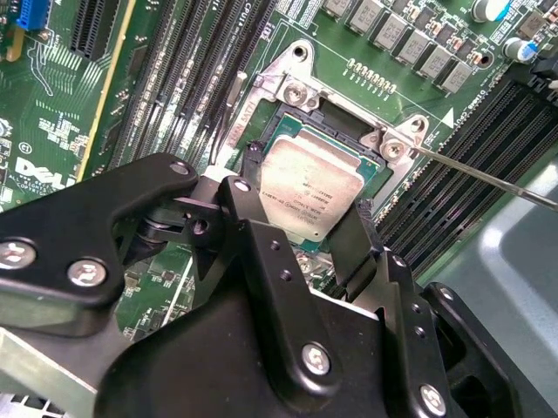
depth of point column 192, row 116: 13.6 centimeters
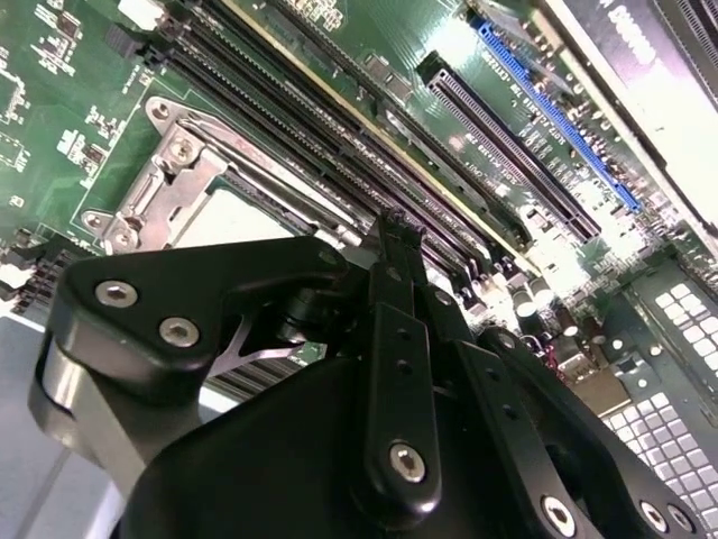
depth of point column 430, row 17: 13.1 centimeters
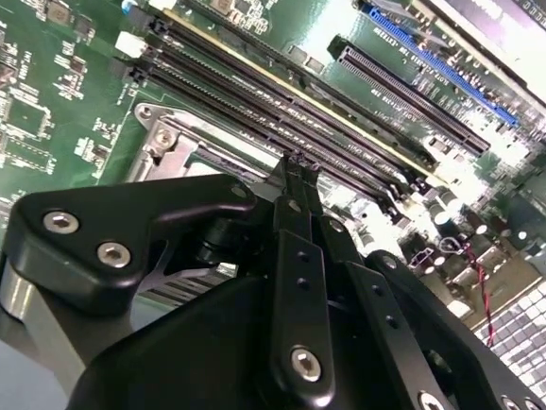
depth of point column 25, row 208: 7.1 centimeters
